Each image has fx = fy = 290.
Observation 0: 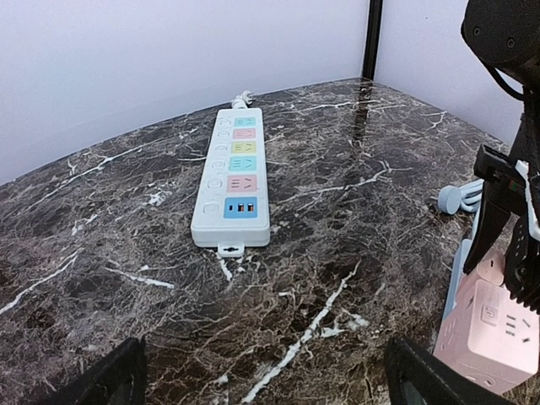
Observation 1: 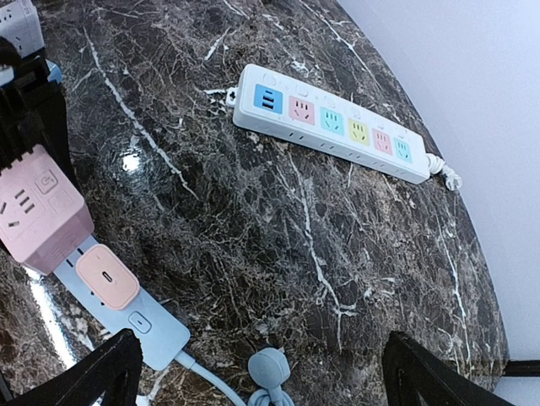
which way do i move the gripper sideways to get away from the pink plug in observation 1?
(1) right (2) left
(1) right
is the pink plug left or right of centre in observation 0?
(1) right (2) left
(1) right
